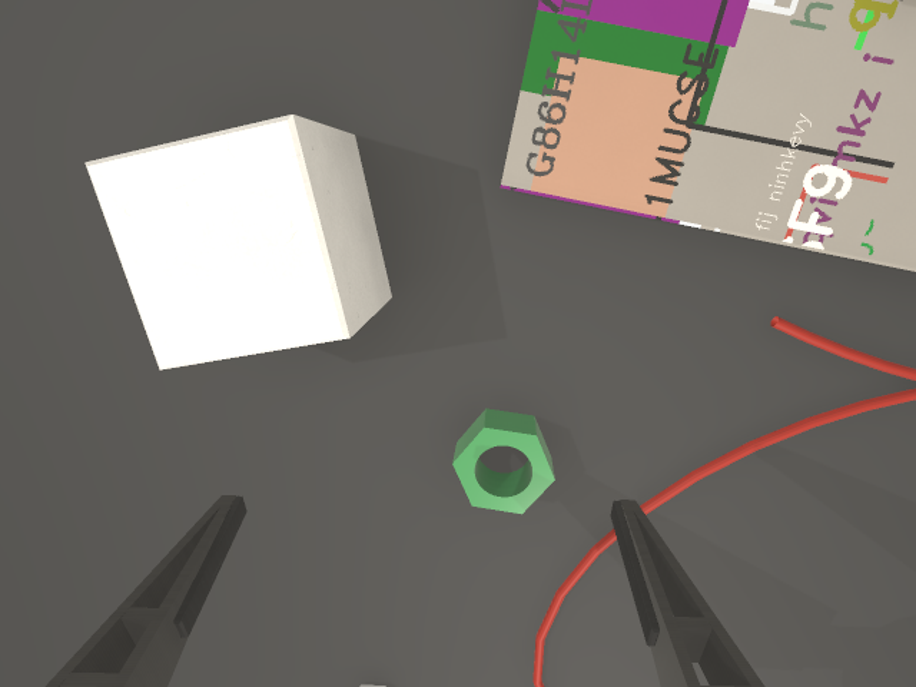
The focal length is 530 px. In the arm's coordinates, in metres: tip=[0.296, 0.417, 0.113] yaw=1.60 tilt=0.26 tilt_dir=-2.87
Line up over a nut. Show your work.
Nut: pixel (503, 484)
Going straight down, the gripper lands at: (459, 377)
Offset right in the picture ≈ 0.017 m
Offset up in the picture ≈ -0.040 m
Picture right, in the arm's axes = (cos(yaw), sin(yaw)) = (cos(1.60), sin(1.60)) = (-0.029, 1.000)
Picture up, in the arm's axes = (-sin(yaw), cos(yaw)) = (-1.000, -0.029)
Move = offset right * picture right + offset up * picture up = 0.017 * (-0.029, 1.000) + (-0.040) * (-1.000, -0.029) = (0.040, 0.018) m
Target = tip + move = (0.296, 0.417) + (0.040, 0.018) = (0.336, 0.435) m
Distance to move = sqrt(0.040^2 + 0.018^2) = 0.044 m
Already lined up (within 0.02 m)? 0.044 >= 0.02, so no
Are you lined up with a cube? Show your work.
Cube: pixel (245, 239)
Going straight down, the gripper lands at: (459, 377)
Offset right in the picture ≈ -0.049 m
Offset up in the picture ≈ 0.055 m
Picture right, in the arm's axes = (cos(yaw), sin(yaw)) = (cos(1.60), sin(1.60)) = (-0.029, 1.000)
Picture up, in the arm's axes = (-sin(yaw), cos(yaw)) = (-1.000, -0.029)
Move = offset right * picture right + offset up * picture up = -0.049 * (-0.029, 1.000) + 0.055 * (-1.000, -0.029) = (-0.054, -0.051) m
Target = tip + move = (0.296, 0.417) + (-0.054, -0.051) = (0.242, 0.366) m
Distance to move = sqrt((-0.054)^2 + (-0.051)^2) = 0.074 m
Lined up (within 0.02 m)? 0.074 >= 0.02, so no
